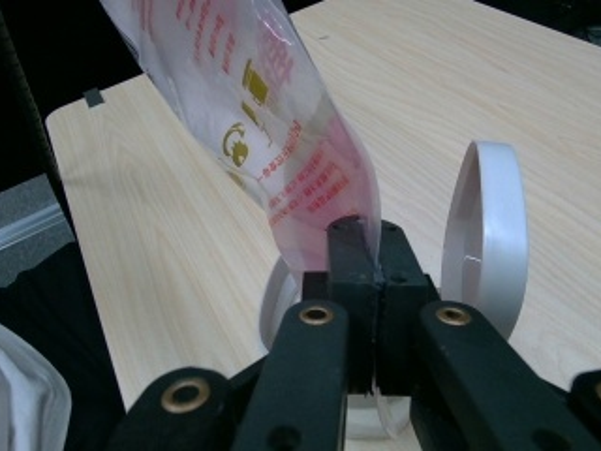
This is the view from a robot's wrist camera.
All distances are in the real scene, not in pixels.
The distance of the point at (70, 264) from the point at (538, 350) is about 47.3 centimetres.
By my estimate, the point at (549, 44) is 47.2 centimetres from the camera.
The point at (436, 427) has a depth from the camera of 6.8 centimetres.
The camera sees the point at (70, 264) at a depth of 47.9 centimetres.
Measured from the camera, the farther of the point at (2, 215) and the point at (119, 235) is the point at (2, 215).
Relative to the camera, the point at (192, 271) sits at a depth of 34.8 centimetres.
